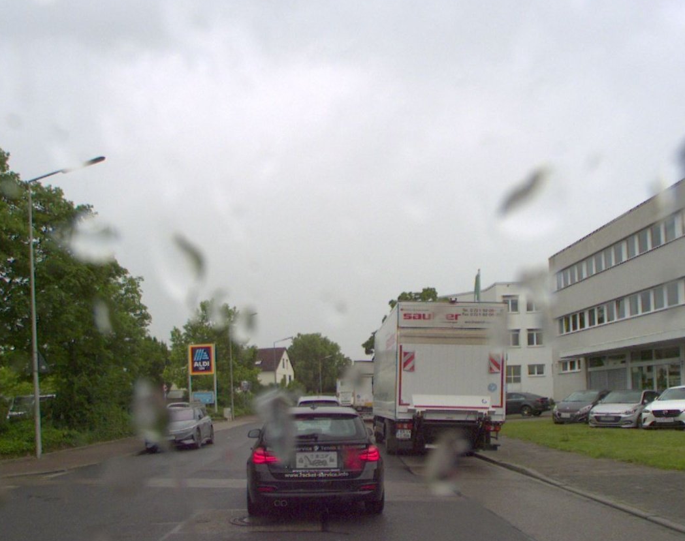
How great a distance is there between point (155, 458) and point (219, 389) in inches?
1592

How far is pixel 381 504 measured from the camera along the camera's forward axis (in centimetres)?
772

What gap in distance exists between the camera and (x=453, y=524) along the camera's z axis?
7.27 metres

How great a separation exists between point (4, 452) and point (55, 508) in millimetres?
9856

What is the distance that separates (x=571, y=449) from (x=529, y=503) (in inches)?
314

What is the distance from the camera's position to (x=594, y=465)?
41.8 ft

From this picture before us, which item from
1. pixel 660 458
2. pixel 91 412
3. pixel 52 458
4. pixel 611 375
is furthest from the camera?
pixel 611 375

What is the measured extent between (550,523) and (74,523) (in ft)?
19.1

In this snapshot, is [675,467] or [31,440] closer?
[675,467]

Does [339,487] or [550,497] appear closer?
[339,487]

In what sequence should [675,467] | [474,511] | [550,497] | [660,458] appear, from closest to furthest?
[474,511] < [550,497] < [675,467] < [660,458]

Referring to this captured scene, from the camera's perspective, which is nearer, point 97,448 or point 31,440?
point 31,440

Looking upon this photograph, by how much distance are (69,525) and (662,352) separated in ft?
132

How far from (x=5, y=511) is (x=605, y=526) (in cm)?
809

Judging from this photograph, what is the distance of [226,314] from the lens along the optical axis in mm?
62634

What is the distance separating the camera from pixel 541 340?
6930 centimetres

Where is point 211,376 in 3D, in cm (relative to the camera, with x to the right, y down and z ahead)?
(-1216, 963, 5684)

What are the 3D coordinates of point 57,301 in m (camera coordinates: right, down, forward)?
(-9.16, 1.02, 19.85)

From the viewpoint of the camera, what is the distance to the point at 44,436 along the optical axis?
61.2 ft

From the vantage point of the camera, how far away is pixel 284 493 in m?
7.07

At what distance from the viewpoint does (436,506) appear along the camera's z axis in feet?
27.6

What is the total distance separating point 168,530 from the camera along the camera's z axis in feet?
22.5

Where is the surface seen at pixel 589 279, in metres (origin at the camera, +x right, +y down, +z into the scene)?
(17.64, 1.00, 47.90)
